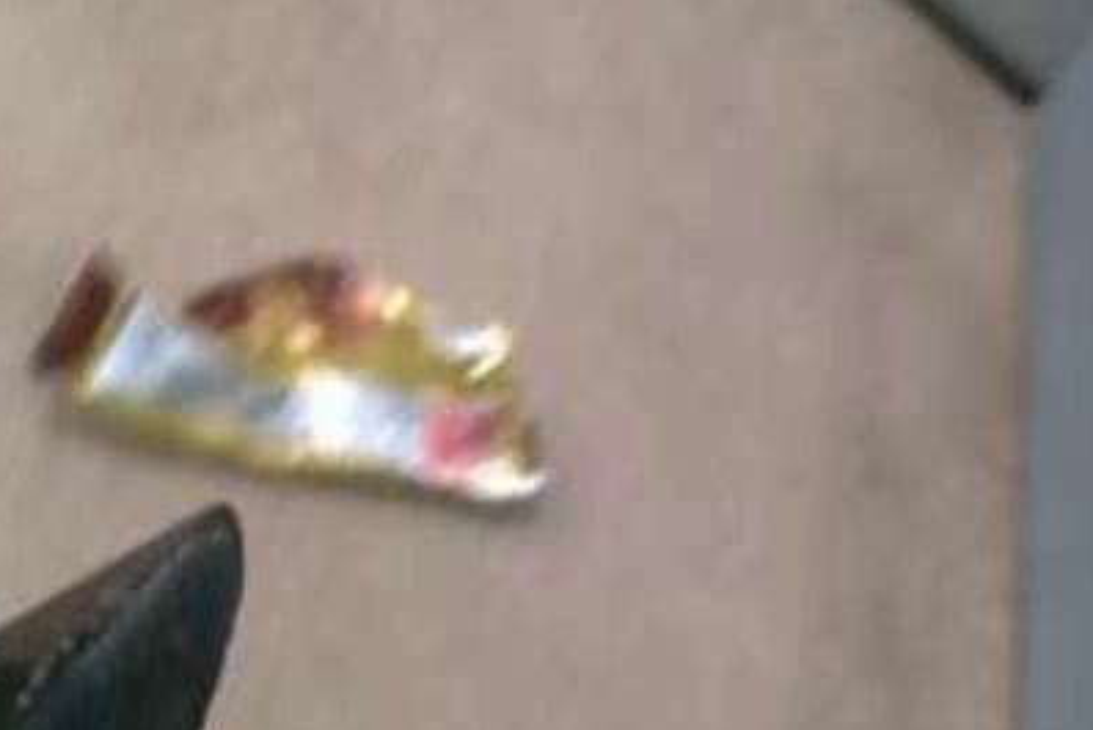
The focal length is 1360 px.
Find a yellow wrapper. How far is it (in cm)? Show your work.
Position in the image: (298, 384)
Endpoints: (48, 329), (525, 398)
Apparent span = √((525 - 48)² + (398 - 329)²) = 482 px
Actual span ≈ 21.0 cm
Distance = focal length · actual span / apparent span = 1360 · 21.0 / 482 = 59.3 cm
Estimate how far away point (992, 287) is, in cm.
99.1
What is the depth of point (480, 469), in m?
0.634
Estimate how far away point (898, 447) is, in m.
0.841
